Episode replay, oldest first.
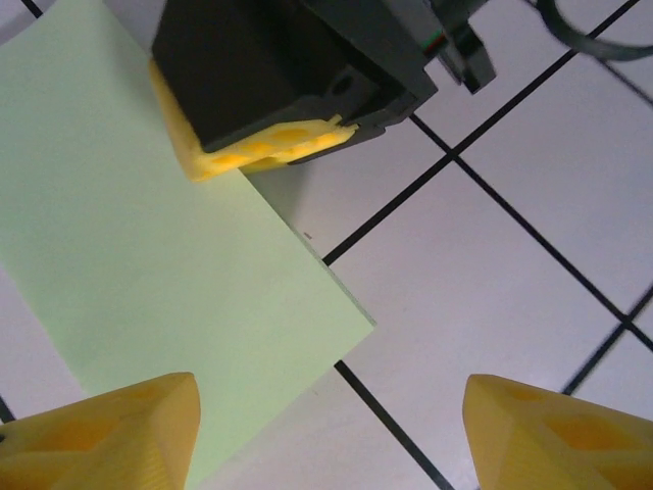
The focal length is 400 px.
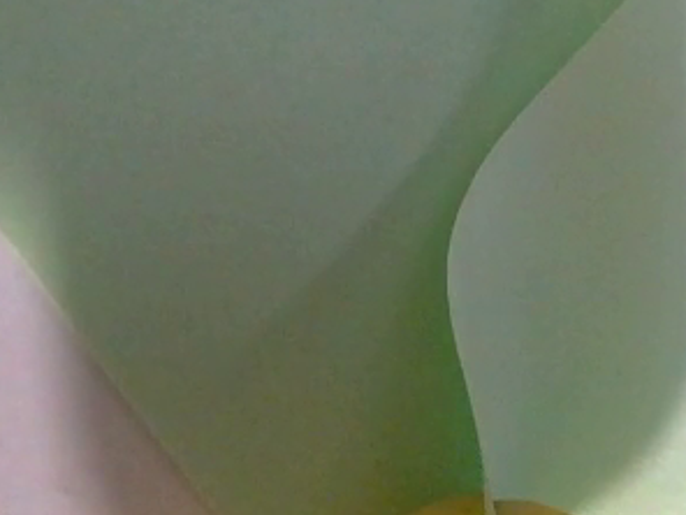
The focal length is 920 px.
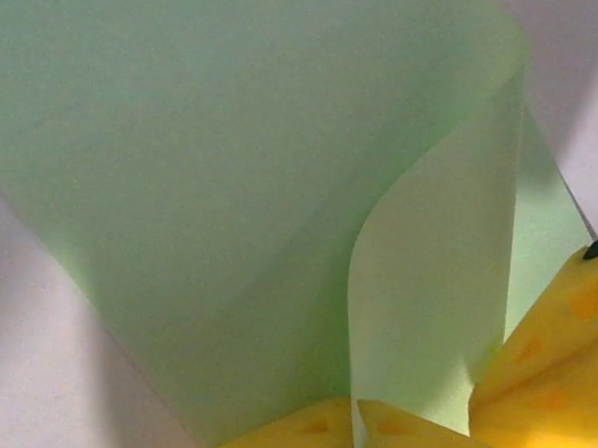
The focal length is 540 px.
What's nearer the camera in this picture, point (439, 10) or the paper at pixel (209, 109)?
That's the paper at pixel (209, 109).
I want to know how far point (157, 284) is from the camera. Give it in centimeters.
Roughly 8.2 centimetres.
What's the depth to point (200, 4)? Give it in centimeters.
That's 8.6 centimetres.
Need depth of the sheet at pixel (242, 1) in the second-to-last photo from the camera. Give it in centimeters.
Close to 8.4 centimetres.
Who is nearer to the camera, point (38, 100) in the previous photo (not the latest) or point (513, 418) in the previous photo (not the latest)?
Pretty sure it's point (38, 100) in the previous photo (not the latest).
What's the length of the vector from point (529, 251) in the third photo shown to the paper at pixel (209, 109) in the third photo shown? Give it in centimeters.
7.8 centimetres
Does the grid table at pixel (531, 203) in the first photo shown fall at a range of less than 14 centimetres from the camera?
Nope.
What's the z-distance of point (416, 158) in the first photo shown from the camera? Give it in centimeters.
Approximately 18.1 centimetres.
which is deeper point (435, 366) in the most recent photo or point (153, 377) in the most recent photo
The more distant is point (435, 366) in the most recent photo.
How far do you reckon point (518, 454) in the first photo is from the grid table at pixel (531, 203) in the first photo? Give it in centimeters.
It's about 13.5 centimetres.
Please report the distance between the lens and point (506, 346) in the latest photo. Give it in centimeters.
Maybe 8.8 centimetres.
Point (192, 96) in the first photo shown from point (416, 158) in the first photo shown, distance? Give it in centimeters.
Best guess: 10.6 centimetres.
